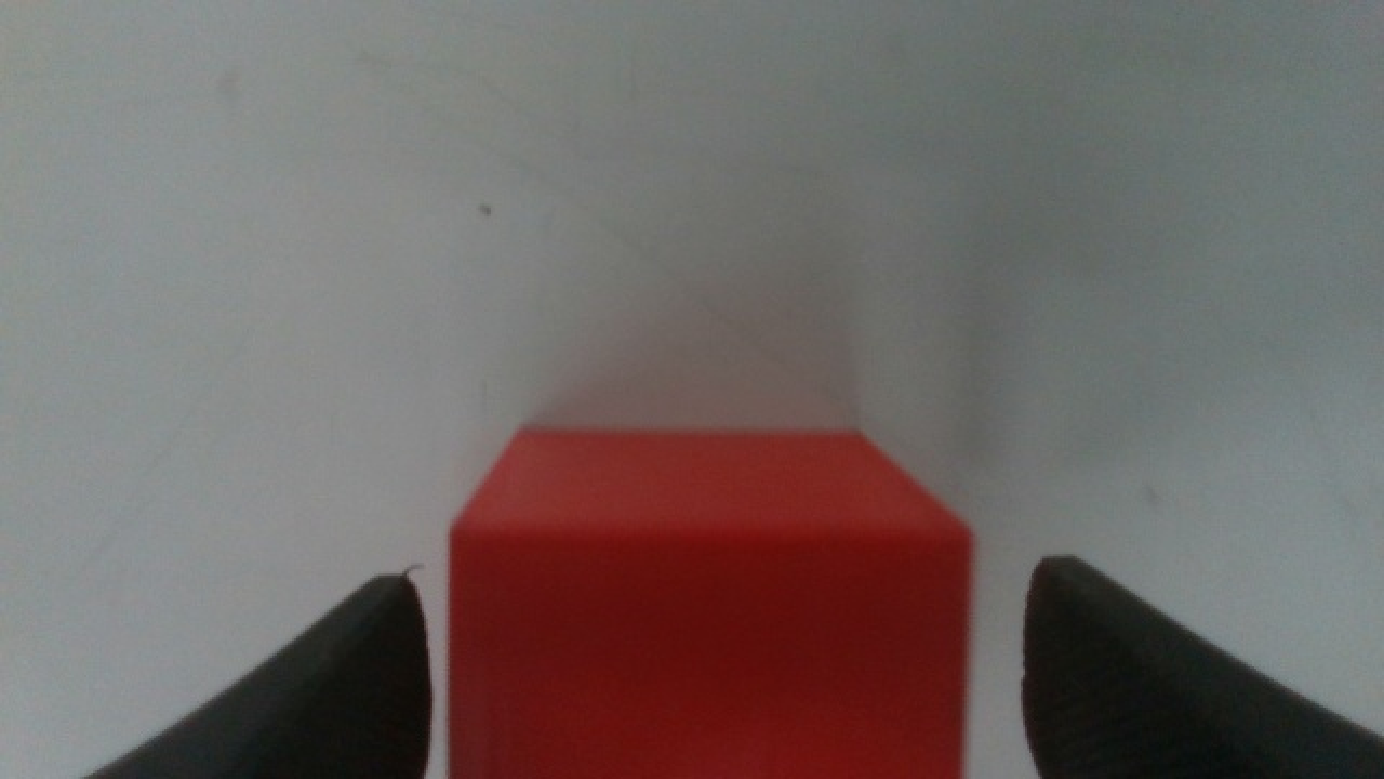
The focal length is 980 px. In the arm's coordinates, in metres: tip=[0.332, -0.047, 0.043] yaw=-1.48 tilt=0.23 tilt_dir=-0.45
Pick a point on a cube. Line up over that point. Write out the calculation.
Cube: pixel (710, 606)
Going straight down, the gripper lands at: (724, 645)
Error right in the picture ≈ -0.003 m
Error up in the picture ≈ 0.010 m
Picture right, in the arm's axes = (cos(yaw), sin(yaw)) = (cos(-1.48), sin(-1.48)) = (0.091, -0.996)
Picture up, in the arm's axes = (-sin(yaw), cos(yaw)) = (0.996, 0.091)
Move = error right × picture right + error up × picture up = -0.003 × (0.091, -0.996) + 0.010 × (0.996, 0.091) = (0.010, 0.004) m
Target = tip + move = (0.332, -0.047) + (0.010, 0.004) = (0.342, -0.043) m
Distance to move = √(0.010² + 0.004²) = 0.011 m
Lined up before moving (within 0.02 m)? 0.011 < 0.02, so yes
